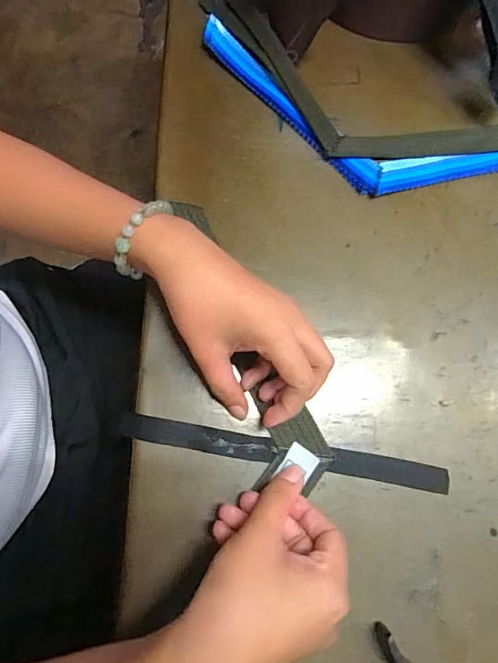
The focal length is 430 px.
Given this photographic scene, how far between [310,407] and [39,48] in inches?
58.65

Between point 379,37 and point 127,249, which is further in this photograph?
point 379,37

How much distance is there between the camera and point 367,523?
0.298m

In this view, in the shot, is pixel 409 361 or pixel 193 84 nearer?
pixel 409 361

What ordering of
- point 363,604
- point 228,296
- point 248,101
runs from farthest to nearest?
1. point 248,101
2. point 363,604
3. point 228,296

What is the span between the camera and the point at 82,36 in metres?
1.261

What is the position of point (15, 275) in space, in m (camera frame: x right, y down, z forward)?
(-0.245, -0.060, 0.430)

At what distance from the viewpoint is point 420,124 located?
14.26 inches

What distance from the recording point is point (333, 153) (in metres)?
0.348

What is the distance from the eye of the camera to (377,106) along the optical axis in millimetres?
364

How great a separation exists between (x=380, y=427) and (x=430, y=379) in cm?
5.2

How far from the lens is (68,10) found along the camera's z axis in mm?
1272

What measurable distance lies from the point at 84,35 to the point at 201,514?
5.042ft

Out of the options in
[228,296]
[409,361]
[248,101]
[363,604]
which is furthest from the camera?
[248,101]

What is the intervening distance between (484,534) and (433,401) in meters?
0.087

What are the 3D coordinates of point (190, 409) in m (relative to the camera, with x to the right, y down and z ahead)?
(-0.042, 0.052, 0.302)

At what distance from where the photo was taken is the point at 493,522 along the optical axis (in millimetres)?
303

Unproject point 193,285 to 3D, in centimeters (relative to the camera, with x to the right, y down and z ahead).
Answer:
(-3.5, -2.9, 25.7)

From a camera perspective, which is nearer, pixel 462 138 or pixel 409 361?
pixel 409 361

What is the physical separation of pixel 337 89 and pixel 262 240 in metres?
0.159

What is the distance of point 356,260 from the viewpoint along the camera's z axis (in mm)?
335

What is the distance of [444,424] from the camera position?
0.315m

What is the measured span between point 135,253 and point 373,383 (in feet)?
0.623
